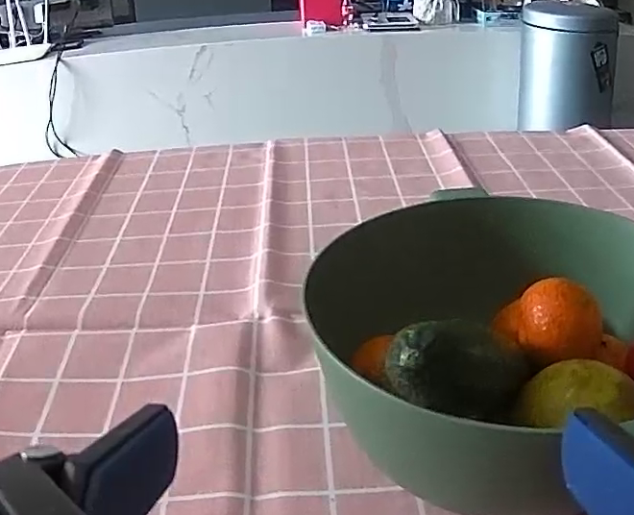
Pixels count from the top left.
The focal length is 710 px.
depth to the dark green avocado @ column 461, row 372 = 0.25 m
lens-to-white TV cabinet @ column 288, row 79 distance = 1.84 m
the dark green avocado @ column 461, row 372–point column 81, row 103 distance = 1.77 m
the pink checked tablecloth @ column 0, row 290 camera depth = 0.49 m
